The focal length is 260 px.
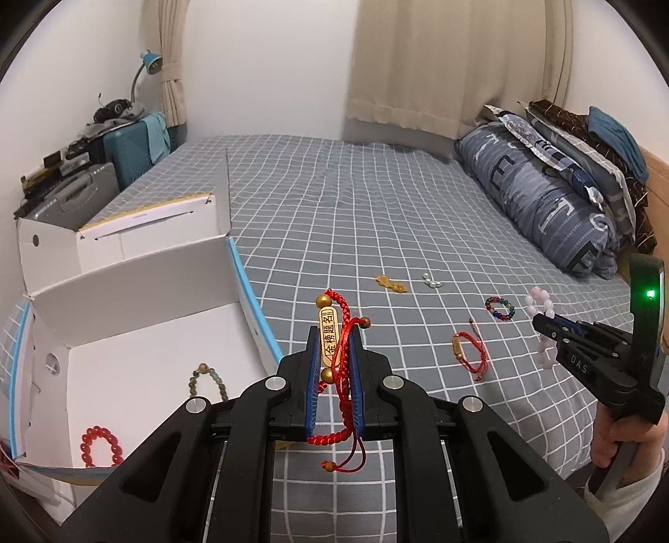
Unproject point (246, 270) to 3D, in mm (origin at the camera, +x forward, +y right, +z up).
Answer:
(433, -150, 7)

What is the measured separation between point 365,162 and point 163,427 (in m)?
1.079

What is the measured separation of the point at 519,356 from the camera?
33.0 cm

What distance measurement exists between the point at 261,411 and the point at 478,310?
44.8 cm

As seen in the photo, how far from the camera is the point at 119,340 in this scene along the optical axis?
273 mm

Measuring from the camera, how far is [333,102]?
1005 millimetres

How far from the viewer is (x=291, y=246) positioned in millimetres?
511

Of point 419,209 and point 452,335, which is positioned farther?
point 419,209

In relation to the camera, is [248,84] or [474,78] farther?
[248,84]

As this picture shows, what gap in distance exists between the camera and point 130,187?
71.0 centimetres

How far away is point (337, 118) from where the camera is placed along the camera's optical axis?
1063 millimetres

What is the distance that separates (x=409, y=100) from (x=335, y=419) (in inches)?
45.50

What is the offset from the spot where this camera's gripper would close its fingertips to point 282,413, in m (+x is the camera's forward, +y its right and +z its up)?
(-0.065, -0.014, -0.005)

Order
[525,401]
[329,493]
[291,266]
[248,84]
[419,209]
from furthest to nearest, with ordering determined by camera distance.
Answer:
[248,84], [419,209], [291,266], [525,401], [329,493]

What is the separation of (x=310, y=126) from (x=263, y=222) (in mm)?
777

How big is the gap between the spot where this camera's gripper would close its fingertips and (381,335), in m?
0.239

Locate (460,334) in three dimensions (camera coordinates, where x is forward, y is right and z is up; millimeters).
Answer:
(358, 200, -95)

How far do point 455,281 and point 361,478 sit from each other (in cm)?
39.6

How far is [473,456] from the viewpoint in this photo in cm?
4.3

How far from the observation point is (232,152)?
3.132 ft

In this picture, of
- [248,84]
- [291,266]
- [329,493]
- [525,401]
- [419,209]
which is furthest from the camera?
[248,84]

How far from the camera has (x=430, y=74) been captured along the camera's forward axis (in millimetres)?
795

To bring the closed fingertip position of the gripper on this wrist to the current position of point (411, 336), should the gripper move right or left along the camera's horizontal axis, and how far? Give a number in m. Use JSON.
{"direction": "right", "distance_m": 0.116}

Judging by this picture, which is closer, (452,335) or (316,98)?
(452,335)

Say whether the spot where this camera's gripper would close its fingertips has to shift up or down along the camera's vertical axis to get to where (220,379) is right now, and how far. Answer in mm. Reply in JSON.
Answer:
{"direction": "down", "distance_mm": 93}

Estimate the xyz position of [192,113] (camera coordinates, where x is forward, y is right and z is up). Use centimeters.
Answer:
(99.2, -72.5, 82.9)

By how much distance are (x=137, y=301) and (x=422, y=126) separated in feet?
3.872
